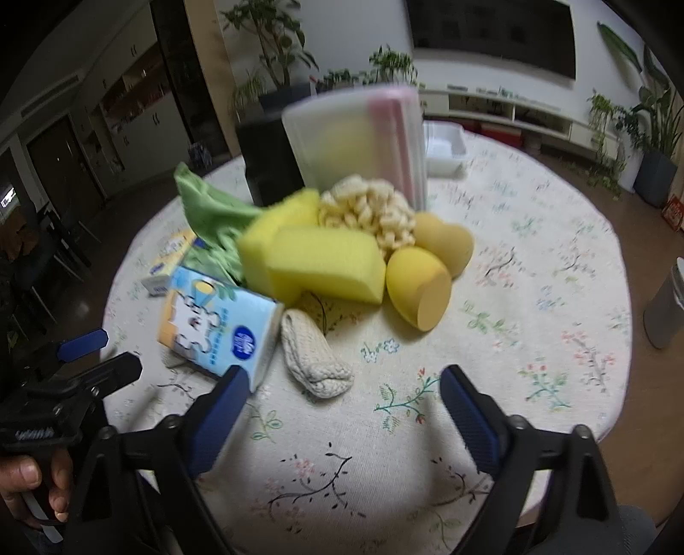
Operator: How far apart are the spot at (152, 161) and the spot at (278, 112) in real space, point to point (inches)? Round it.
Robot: 137
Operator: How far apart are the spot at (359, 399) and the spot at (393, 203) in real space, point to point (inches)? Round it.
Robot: 5
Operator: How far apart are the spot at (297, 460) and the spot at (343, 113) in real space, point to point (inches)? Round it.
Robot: 8
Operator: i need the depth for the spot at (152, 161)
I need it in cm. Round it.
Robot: 230
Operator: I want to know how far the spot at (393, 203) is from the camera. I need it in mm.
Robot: 161
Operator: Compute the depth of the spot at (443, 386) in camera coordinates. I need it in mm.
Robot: 107
